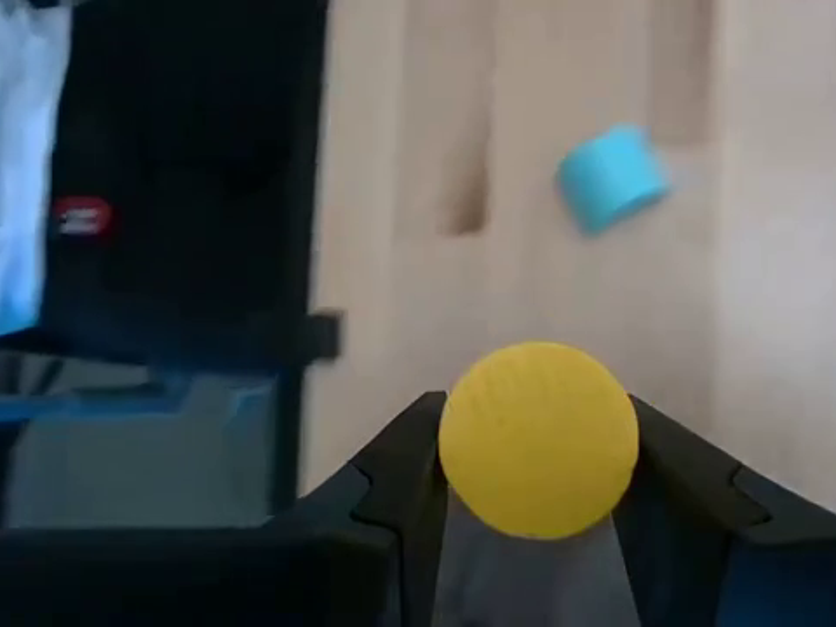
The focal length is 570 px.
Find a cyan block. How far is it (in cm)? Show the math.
Pixel: (612, 178)
Endpoints: (565, 202), (655, 153)
Size in the image = sqrt((655 - 565)**2 + (202 - 153)**2) = 102 px
Real size ~ 3.9 cm
Distance = focal length * real size / size in the image = 570 * 3.9 / 102 = 21.8 cm
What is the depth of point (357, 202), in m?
0.276
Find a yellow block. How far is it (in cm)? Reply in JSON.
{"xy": [539, 438], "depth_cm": 8.2}
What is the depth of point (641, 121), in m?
0.228
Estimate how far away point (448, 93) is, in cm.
26.1
